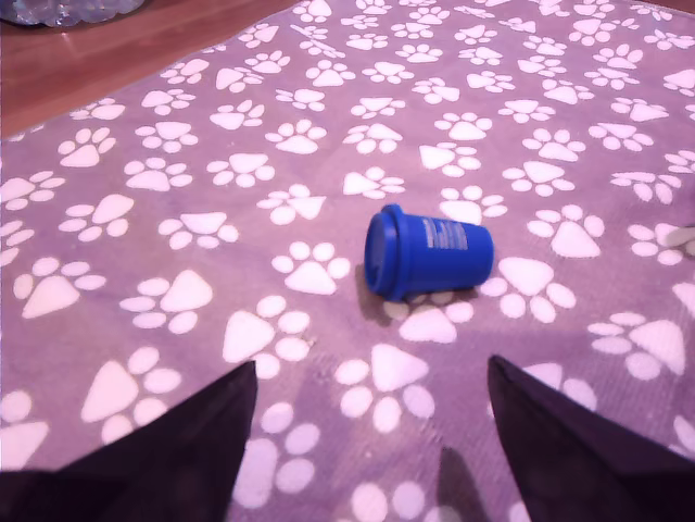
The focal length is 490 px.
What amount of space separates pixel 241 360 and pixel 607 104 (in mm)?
272

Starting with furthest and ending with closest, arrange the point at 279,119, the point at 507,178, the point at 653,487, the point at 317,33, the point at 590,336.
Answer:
the point at 317,33, the point at 279,119, the point at 507,178, the point at 590,336, the point at 653,487

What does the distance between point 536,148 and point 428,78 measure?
0.099 meters

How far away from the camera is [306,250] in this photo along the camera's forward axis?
0.210 metres

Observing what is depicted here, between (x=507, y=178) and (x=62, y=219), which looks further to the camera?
(x=507, y=178)

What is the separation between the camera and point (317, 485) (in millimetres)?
142

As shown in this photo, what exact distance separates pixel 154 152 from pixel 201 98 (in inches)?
2.50

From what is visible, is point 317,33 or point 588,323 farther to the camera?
point 317,33

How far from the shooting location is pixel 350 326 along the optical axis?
0.596ft

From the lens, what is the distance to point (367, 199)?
235 millimetres

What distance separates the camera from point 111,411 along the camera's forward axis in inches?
6.21

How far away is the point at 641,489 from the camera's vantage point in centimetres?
7.1

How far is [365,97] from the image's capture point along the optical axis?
12.25 inches

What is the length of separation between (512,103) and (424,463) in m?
0.238

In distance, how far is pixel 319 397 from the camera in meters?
0.161

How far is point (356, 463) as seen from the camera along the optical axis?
0.480 ft

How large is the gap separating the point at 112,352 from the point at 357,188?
5.13 inches

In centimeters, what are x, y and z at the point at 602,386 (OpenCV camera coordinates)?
(8.4, 4.2, 16.4)

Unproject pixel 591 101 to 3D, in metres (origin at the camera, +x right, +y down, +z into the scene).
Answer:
(0.152, -0.099, 0.308)

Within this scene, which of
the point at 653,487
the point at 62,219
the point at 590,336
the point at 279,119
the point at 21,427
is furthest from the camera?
the point at 279,119

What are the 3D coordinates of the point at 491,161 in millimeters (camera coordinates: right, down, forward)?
(76, -52, 261)

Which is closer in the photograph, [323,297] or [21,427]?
[21,427]

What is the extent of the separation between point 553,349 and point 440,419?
0.166 feet
